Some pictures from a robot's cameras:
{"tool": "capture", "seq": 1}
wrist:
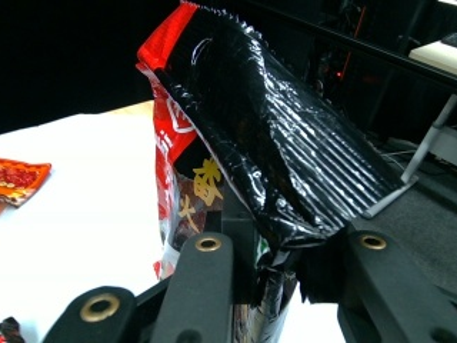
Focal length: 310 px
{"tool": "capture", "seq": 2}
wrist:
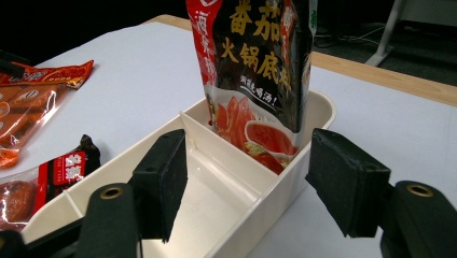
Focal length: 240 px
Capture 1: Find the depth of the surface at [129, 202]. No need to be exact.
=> 0.47 meters, roughly.
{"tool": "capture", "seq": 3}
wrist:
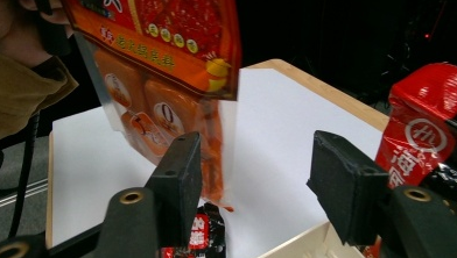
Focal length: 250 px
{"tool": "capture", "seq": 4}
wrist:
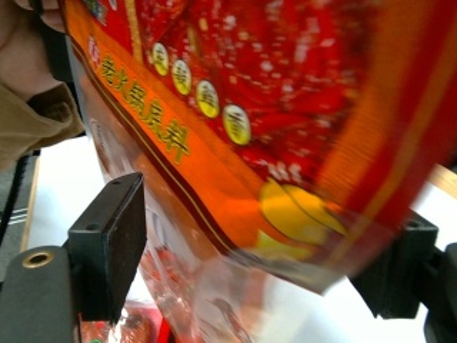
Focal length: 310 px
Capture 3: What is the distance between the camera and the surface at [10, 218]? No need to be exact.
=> That's 1.12 meters.
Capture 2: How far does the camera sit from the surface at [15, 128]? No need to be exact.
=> About 0.33 meters.
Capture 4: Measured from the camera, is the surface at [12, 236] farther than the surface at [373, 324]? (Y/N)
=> Y.
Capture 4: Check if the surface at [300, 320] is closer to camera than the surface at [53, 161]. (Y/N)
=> Y.
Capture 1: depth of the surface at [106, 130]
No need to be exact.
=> It's roughly 0.60 meters from the lens.
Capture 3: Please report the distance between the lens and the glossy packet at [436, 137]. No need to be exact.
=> 0.17 meters or so.
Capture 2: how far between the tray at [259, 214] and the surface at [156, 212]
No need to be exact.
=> Just about 0.09 meters.
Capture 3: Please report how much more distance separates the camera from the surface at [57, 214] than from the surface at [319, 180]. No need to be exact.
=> Around 0.25 meters, I think.
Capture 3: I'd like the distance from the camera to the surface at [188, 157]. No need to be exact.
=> 0.08 meters.
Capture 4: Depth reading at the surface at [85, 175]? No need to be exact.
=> I'd say 0.44 meters.
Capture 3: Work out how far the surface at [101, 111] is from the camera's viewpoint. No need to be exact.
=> Approximately 0.54 meters.
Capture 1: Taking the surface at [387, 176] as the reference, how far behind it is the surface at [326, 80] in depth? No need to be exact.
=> 1.86 meters behind.
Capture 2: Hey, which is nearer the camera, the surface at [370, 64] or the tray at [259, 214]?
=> Pretty sure it's the tray at [259, 214].
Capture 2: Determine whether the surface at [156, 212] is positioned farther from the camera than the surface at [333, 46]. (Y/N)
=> N.
